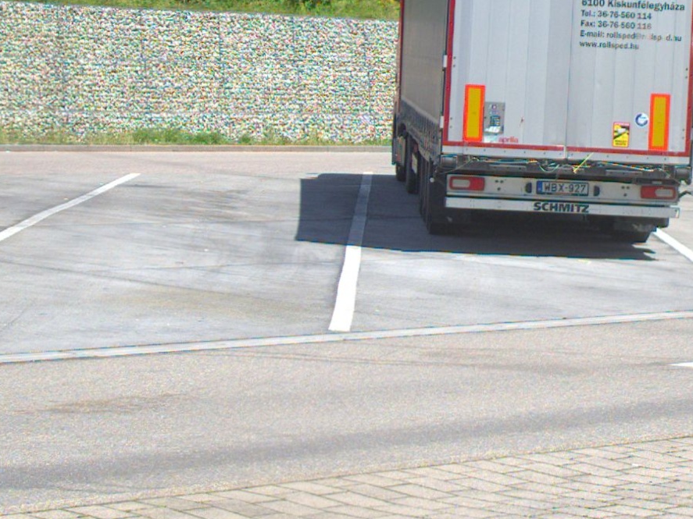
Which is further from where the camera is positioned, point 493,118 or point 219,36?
point 219,36

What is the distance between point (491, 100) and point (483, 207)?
2.79 m

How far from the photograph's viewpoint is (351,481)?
32.3 feet

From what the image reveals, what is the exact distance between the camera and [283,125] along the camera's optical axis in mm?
53632

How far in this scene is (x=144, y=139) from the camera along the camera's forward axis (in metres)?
49.7

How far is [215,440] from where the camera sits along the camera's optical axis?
40.4 ft

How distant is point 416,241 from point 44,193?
24.2 ft

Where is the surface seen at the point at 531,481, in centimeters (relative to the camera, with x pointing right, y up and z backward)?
(70, -83, -1007)

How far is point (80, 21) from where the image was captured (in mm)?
50402

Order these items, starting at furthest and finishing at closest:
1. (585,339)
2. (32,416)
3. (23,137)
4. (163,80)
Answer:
(163,80) → (23,137) → (585,339) → (32,416)

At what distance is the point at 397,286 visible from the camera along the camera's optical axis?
74.7ft

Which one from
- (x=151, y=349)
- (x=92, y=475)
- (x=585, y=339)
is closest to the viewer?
(x=92, y=475)

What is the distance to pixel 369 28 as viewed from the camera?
182 ft

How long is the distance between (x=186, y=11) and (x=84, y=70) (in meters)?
2.91

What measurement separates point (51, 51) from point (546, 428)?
37772 millimetres

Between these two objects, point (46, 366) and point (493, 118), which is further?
point (493, 118)

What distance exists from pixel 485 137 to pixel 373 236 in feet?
7.36

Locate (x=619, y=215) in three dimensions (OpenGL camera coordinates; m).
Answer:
(3.03, 0.48, -29.64)

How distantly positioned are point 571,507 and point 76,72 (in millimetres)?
41259

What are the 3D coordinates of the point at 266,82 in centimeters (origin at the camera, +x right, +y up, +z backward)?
(-161, 352, -5344)

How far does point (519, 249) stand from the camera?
27.3 metres

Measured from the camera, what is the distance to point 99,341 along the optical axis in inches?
706

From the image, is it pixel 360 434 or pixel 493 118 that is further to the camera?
pixel 493 118
